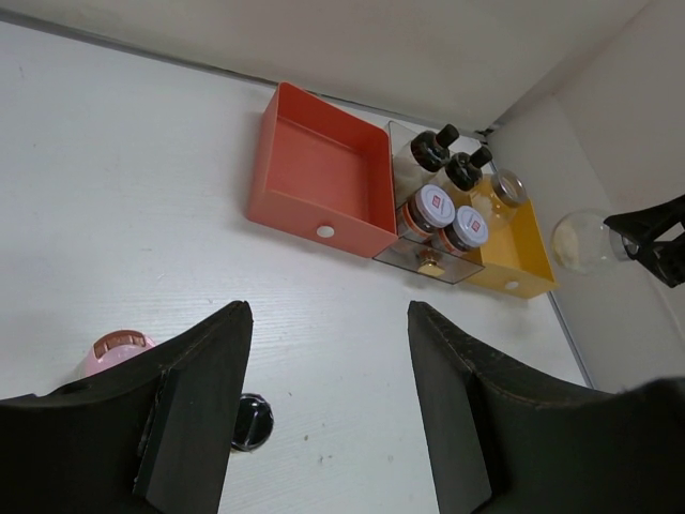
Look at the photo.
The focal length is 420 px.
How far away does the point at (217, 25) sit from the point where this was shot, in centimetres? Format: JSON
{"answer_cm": 54.2}

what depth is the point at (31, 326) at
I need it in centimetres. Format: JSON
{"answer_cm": 34.4}

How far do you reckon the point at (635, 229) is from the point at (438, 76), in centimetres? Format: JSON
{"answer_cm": 41.8}

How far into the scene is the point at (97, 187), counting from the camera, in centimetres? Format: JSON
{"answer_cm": 42.3}

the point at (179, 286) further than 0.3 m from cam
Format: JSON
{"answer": true}

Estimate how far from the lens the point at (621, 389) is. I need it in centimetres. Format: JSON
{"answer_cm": 77.0}

